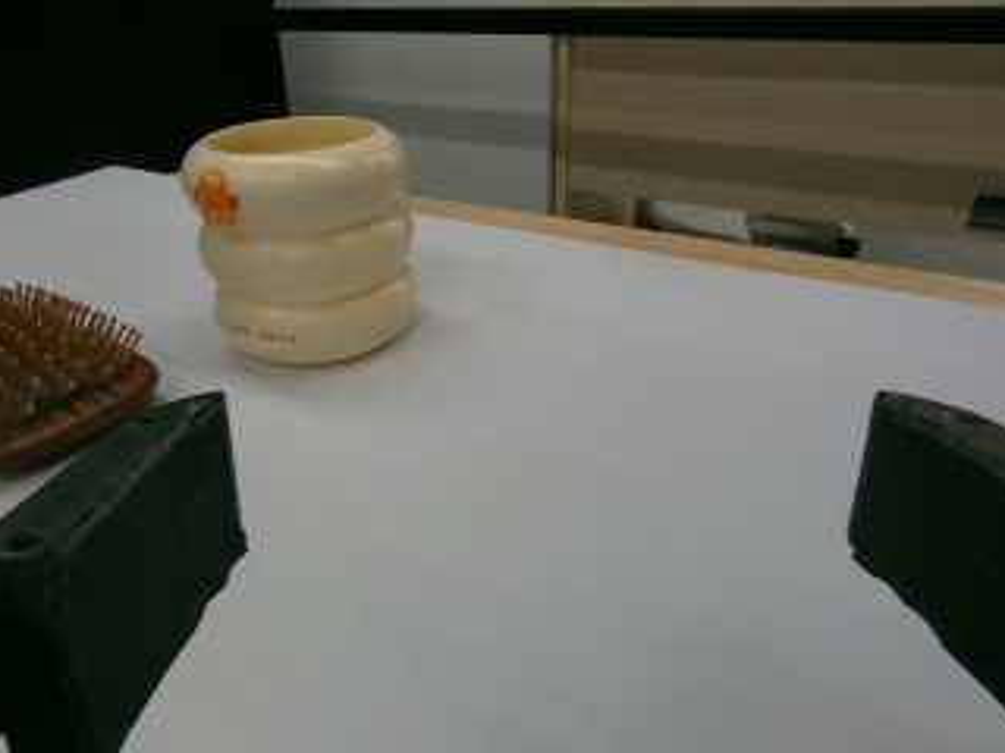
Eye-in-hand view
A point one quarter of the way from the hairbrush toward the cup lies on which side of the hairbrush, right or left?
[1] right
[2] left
[1] right
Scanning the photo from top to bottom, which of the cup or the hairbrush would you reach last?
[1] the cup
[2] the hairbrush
[2] the hairbrush
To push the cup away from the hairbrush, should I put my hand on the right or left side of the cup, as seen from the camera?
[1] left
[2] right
[1] left
